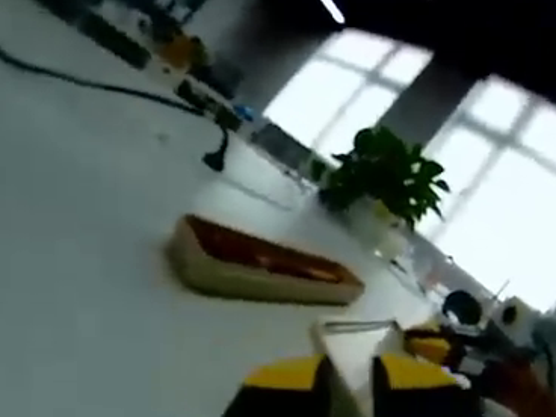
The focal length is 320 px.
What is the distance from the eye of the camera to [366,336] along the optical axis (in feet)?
0.900

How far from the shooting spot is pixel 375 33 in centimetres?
352.3

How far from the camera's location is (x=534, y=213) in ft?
6.165

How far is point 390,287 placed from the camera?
0.584 meters

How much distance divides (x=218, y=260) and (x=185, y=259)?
0.065 ft

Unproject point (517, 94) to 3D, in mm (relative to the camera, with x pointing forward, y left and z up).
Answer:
(2216, -2182, 1134)

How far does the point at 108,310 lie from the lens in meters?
0.120

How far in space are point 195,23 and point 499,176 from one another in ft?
14.623

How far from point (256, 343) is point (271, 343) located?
1.3 centimetres

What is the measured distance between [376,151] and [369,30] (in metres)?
3.524

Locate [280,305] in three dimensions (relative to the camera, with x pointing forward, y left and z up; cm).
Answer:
(23.8, 0.0, -7.5)

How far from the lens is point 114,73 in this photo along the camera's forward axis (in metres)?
0.541

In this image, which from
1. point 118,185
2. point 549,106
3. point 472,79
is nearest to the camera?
point 118,185

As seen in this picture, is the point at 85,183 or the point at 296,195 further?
the point at 296,195

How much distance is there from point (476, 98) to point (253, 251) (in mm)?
3115

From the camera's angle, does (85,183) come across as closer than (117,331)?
No

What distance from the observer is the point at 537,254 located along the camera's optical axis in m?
1.776

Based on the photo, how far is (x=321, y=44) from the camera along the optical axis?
4120 mm

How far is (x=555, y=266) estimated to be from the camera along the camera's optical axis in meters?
1.654

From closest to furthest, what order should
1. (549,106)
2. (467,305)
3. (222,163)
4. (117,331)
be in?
(117,331) < (222,163) < (467,305) < (549,106)

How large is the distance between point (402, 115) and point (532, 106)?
1321 mm

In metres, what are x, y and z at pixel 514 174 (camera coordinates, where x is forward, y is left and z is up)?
(2.073, -1.922, 0.305)
